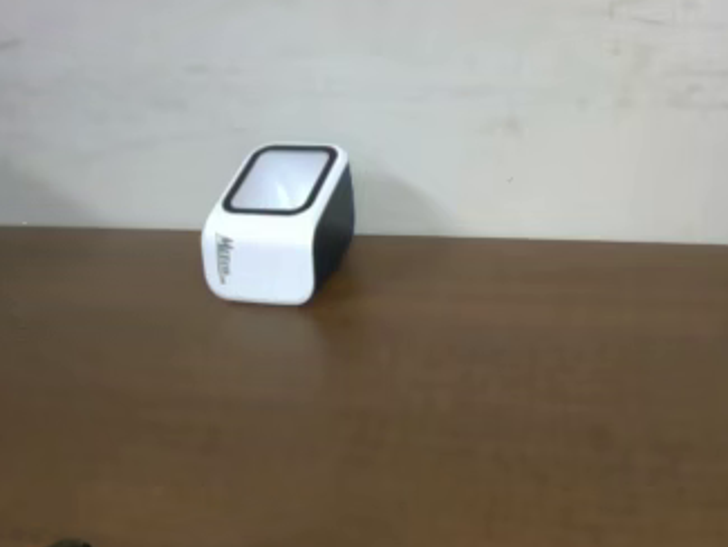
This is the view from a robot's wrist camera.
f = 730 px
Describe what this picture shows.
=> A white and black device with a slanted, black-framed window sits on a brown surface against a pale, scuffed wall.
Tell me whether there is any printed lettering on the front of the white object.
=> Yes, there is dark lettering printed on its front.
Give the depth of the scanner @ (281, 225) relative to the camera. (in m) Digits only.
=> 0.538
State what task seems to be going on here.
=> No task is clearly under way, as nothing is being held or moved in view.
